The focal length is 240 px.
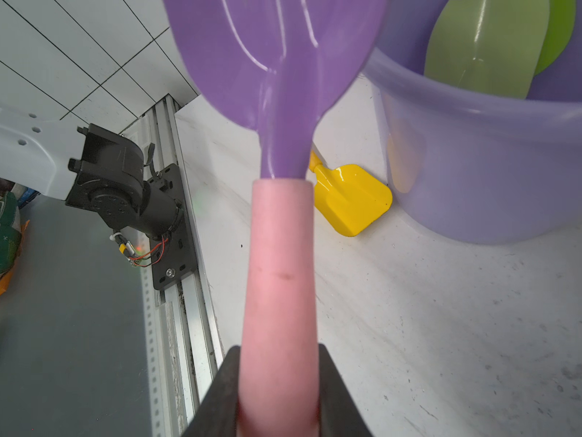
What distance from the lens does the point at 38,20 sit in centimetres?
36.2

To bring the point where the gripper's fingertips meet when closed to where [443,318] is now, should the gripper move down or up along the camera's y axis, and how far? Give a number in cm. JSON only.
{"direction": "down", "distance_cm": 3.1}

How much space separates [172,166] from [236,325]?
281 millimetres

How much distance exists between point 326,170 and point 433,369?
21.5 centimetres

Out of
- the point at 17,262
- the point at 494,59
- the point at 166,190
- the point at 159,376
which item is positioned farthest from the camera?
the point at 17,262

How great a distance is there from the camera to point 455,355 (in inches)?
8.26

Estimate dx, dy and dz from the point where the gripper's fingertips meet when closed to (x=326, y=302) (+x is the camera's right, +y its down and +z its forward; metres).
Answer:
(0.041, 0.031, 0.164)

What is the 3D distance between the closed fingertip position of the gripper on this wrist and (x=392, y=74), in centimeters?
12.3

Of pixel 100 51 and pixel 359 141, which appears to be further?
pixel 100 51

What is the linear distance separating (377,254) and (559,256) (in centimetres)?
13.8

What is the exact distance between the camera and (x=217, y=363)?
27.2 centimetres

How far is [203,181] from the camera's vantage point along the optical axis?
0.390 metres

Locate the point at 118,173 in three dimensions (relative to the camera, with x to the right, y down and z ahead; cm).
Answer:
(-19.2, -4.6, 25.8)

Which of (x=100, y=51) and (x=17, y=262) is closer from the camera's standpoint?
(x=100, y=51)

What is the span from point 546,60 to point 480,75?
1.47 inches

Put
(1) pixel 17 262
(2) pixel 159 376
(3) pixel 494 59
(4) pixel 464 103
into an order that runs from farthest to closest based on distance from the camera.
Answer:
(1) pixel 17 262 > (2) pixel 159 376 > (3) pixel 494 59 > (4) pixel 464 103

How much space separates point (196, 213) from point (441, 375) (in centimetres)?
33.7

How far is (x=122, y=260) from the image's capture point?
0.383 meters

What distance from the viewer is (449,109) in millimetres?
100

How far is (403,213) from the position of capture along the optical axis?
0.268 metres

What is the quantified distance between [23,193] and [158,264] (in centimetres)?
53.0

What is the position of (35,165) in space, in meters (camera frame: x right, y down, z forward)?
(-0.243, -0.046, 0.216)

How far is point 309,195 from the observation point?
0.069 metres

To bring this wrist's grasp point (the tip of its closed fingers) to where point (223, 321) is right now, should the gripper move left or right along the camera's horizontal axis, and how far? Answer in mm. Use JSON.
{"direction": "left", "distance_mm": 77}

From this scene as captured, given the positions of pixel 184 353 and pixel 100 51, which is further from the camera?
pixel 100 51

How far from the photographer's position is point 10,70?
1.271ft

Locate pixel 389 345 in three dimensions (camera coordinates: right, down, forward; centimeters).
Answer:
(8.8, 10.7, 22.7)
